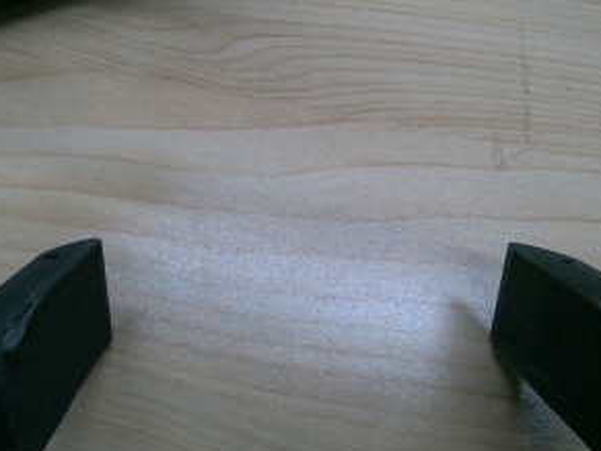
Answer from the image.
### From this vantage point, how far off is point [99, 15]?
151 millimetres

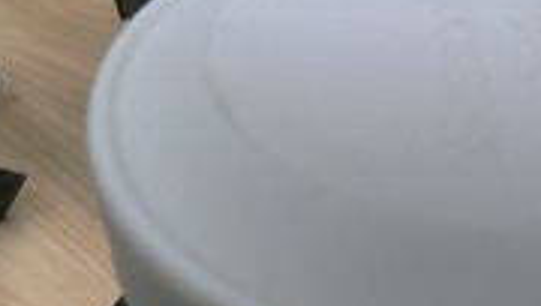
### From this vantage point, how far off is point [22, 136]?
296 millimetres

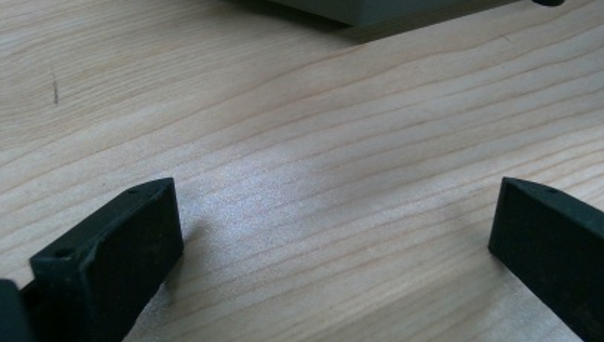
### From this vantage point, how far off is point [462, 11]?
168 millimetres

